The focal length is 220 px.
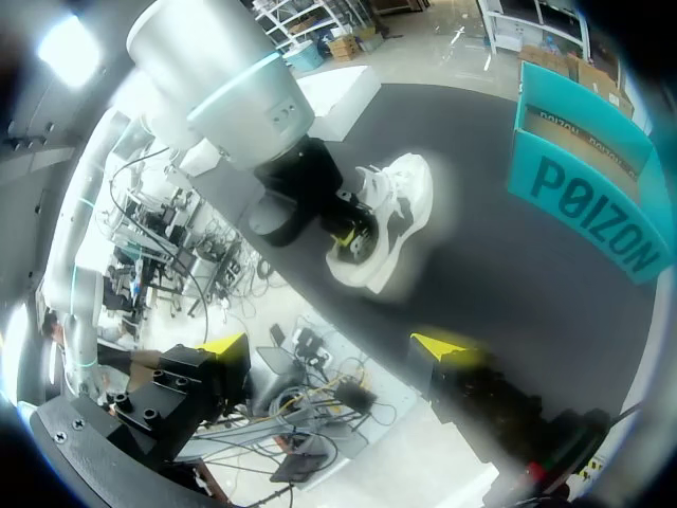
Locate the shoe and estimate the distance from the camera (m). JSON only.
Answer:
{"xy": [401, 212], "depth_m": 0.350}

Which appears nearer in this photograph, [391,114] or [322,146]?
[322,146]

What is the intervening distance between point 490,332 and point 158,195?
4.726m

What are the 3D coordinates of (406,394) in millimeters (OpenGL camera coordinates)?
(349, -632, -845)

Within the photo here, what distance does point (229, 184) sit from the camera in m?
0.883

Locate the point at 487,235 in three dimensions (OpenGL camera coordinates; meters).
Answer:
(0.272, 0.037, -0.319)

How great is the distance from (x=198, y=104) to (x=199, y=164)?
1270 mm

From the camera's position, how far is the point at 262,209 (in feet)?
0.787

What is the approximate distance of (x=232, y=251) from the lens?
1966 millimetres

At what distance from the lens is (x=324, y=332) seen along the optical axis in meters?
1.142

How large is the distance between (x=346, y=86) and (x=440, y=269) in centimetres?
56.2

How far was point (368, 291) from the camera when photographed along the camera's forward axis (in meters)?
0.409

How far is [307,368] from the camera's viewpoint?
3.656ft

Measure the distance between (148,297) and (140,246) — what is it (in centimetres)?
88.5

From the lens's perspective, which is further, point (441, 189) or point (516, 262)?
point (441, 189)

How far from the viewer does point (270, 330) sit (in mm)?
1476

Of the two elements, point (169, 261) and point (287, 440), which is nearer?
point (287, 440)

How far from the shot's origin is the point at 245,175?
2.674 ft
